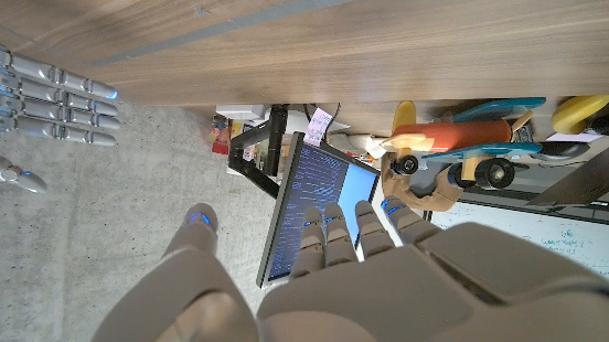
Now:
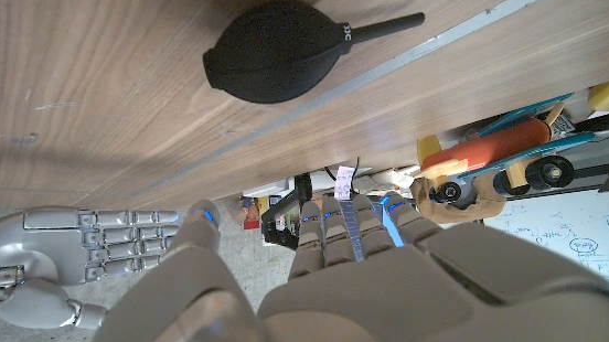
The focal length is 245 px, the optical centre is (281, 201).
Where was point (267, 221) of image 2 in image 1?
[235, 146]
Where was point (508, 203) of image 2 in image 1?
[457, 203]
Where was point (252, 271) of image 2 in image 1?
[210, 196]
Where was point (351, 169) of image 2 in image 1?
[328, 116]
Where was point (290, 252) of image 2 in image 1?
[253, 189]
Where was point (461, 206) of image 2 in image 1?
[419, 195]
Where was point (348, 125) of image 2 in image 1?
[332, 53]
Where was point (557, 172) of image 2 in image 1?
[501, 174]
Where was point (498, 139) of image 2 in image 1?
[466, 129]
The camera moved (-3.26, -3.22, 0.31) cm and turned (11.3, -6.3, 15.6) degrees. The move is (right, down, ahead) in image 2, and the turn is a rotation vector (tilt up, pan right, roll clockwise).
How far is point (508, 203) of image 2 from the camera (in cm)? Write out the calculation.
Match in image 1: (457, 203)
Lens distortion: small
Corrected for the turn = (457, 203) rotated by (-11.3, 6.3, -15.6) degrees = (502, 197)
Shift in x = 502 - 508 = -6 px, too small to triangulate
Depth ~ 145.4 cm
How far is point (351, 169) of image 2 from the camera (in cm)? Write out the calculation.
Match in image 1: (328, 116)
Lens distortion: small, but non-square pixels can throw off triangulation
Depth ~ 61.6 cm
